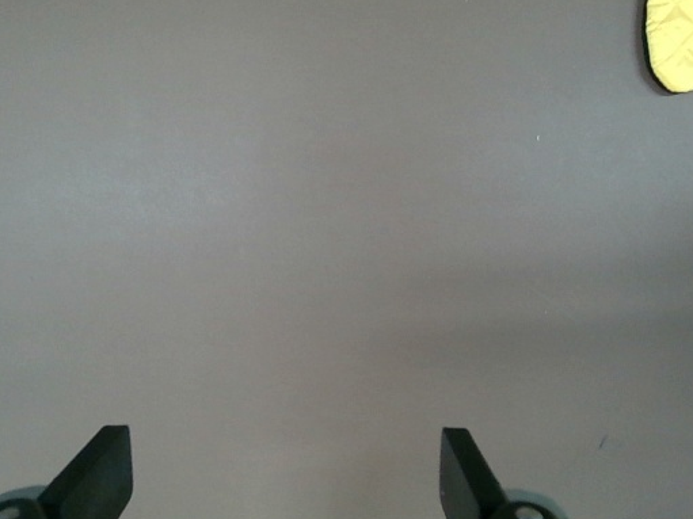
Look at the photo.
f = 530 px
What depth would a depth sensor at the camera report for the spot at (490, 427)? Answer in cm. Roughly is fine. 65 cm.
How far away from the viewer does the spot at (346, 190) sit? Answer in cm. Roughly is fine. 62 cm.
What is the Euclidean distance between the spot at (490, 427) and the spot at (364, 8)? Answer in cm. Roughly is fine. 52 cm.
